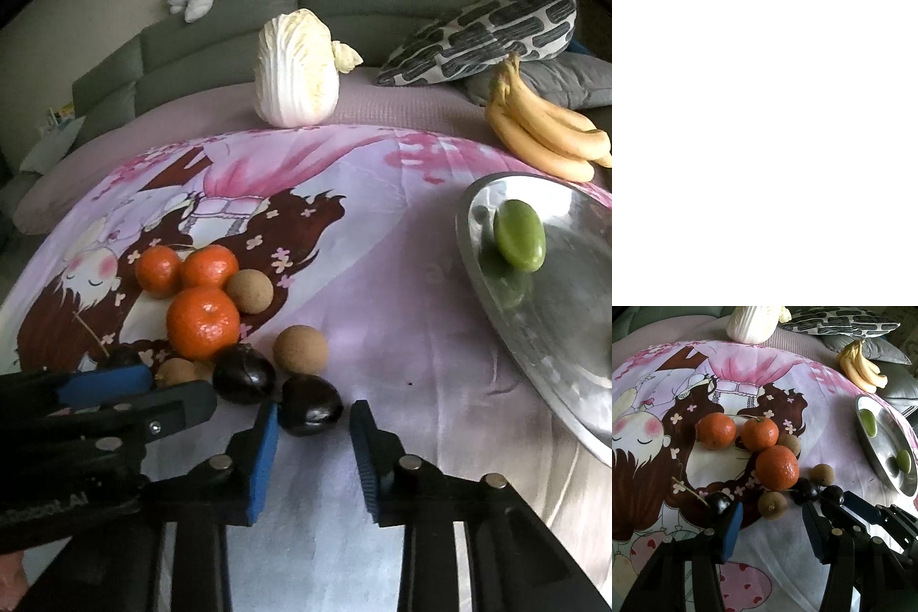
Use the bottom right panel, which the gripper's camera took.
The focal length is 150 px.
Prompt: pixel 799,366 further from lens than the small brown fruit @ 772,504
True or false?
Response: true

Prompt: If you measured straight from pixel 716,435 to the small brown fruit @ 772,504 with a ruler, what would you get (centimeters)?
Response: 7.7

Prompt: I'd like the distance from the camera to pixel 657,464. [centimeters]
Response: 11.7

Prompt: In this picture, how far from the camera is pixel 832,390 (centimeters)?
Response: 24.1

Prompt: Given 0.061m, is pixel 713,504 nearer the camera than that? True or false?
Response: false

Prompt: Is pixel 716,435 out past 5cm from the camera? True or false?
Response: true

